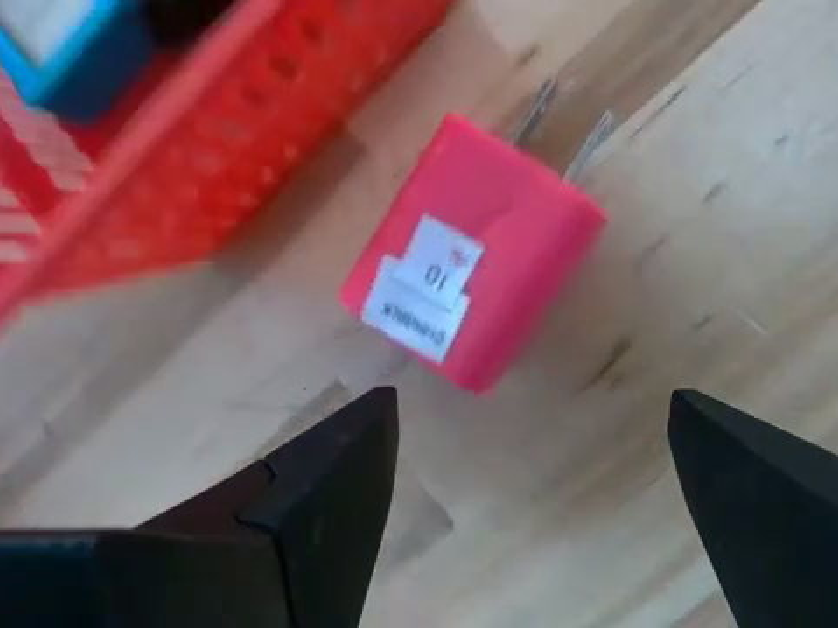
Q: Does the blue digital clock come after or before the image centre in a left-to-right scan?
A: before
Q: Suppose a toy car drives from the blue digital clock straight to the photo's left side. Does it have to cross the middle of the photo?
A: no
